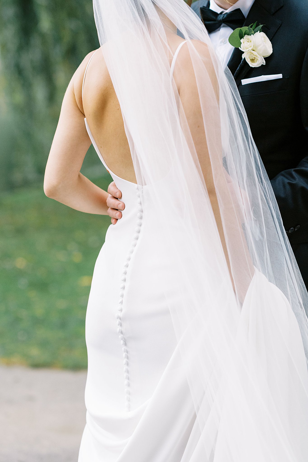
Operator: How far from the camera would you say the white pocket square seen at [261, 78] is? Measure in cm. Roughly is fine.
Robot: 165 centimetres
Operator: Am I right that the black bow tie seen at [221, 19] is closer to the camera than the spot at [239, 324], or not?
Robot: no
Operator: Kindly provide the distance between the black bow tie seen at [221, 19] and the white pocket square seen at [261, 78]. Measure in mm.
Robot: 220 millimetres
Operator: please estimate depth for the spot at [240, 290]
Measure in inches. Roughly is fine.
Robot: 53 inches
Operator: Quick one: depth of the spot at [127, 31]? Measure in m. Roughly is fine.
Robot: 1.35 metres
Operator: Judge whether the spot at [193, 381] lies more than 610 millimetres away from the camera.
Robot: yes
